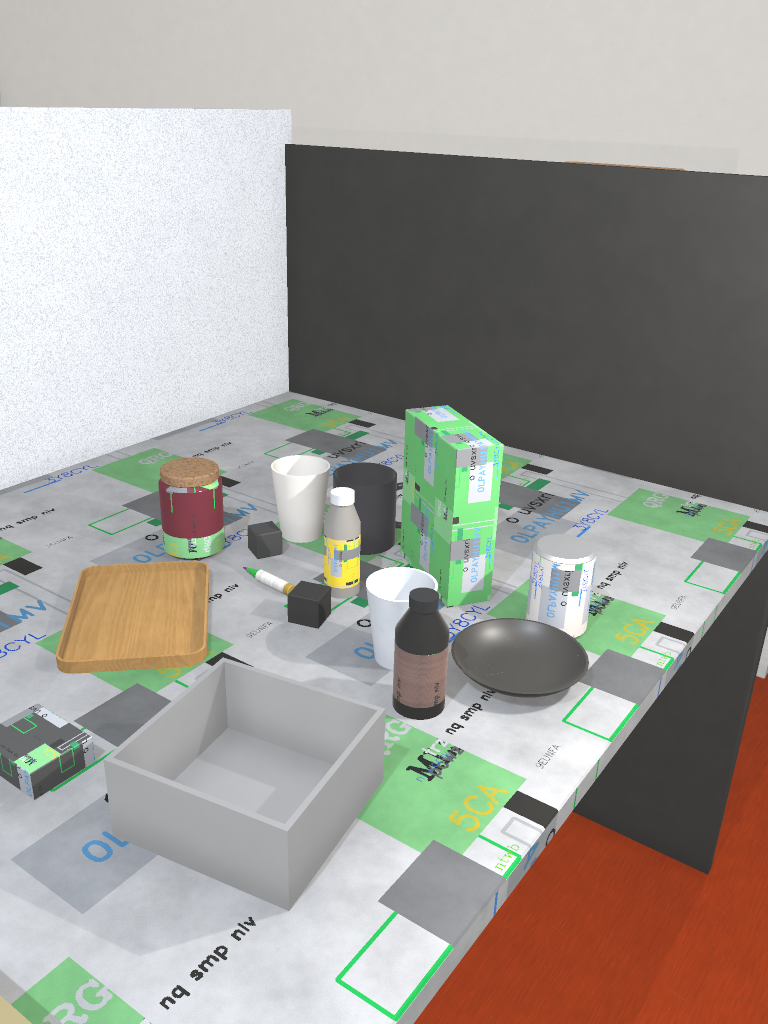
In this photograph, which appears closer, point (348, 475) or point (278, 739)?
point (278, 739)

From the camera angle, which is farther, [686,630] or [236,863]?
[686,630]

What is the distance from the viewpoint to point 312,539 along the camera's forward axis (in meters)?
1.320

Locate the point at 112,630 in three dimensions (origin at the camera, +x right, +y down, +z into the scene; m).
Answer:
(-0.322, 0.140, 1.084)

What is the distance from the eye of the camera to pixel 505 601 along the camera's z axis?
1178mm

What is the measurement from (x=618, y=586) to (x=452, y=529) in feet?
0.876

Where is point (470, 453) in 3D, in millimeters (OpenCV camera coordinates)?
(102, -69, 1078)

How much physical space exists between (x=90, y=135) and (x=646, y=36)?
3101 mm

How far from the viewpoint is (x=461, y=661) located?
1.019 m

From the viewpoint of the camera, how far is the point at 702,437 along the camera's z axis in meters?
1.484

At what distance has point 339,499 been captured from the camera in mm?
1125

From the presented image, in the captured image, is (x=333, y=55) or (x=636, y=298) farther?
(x=333, y=55)

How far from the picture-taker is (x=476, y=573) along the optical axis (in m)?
1.153

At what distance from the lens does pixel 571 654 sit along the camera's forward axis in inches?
40.85

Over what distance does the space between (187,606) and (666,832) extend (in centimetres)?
114.0

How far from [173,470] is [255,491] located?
264 mm

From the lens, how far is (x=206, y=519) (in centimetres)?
123.5
